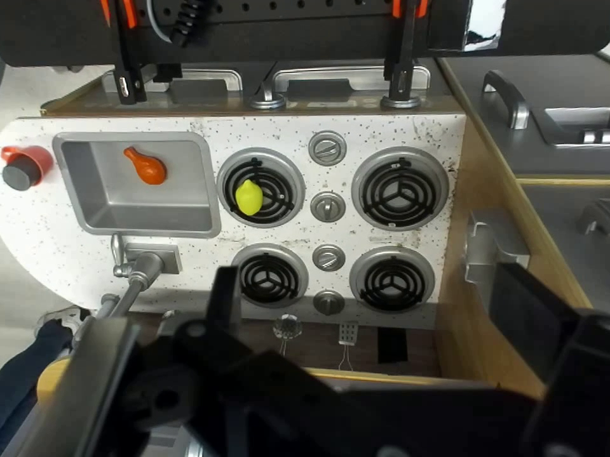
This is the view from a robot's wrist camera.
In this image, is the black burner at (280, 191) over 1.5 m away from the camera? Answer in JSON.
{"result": false}

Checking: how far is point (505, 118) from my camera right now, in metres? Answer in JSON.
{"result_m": 0.566}

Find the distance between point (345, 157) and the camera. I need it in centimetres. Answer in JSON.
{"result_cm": 64.9}

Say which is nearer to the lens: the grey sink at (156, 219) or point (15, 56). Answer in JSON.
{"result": "point (15, 56)"}

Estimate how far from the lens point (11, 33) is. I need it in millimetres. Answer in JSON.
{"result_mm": 464}

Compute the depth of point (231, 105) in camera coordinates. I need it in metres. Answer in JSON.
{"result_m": 0.675}

